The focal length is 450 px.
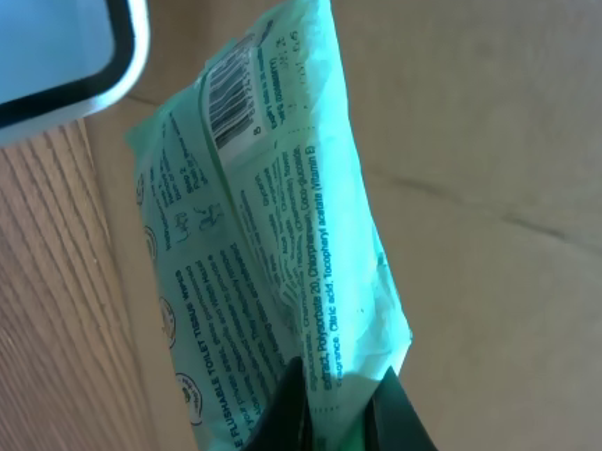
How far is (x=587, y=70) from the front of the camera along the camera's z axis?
6.26 inches

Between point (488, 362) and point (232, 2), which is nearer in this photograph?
point (232, 2)

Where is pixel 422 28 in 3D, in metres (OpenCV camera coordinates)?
(0.049, -0.079, 0.176)

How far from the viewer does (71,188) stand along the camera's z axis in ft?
0.860

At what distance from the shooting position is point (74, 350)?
312mm

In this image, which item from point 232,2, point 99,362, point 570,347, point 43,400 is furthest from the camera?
point 99,362

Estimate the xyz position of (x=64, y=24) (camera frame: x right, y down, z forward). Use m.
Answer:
(-0.064, -0.055, 0.127)

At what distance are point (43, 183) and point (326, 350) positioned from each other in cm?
22.3

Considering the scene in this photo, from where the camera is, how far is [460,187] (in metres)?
0.209

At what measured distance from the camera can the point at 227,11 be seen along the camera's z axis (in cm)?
20.7

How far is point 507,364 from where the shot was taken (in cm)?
26.0

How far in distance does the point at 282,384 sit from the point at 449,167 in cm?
15.5

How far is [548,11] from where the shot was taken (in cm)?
15.4

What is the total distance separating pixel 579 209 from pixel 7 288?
11.14 inches

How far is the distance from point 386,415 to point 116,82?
12.8 centimetres

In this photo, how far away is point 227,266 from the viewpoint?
3.98 inches

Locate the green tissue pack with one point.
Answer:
(266, 235)

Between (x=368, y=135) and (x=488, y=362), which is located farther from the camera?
(x=488, y=362)
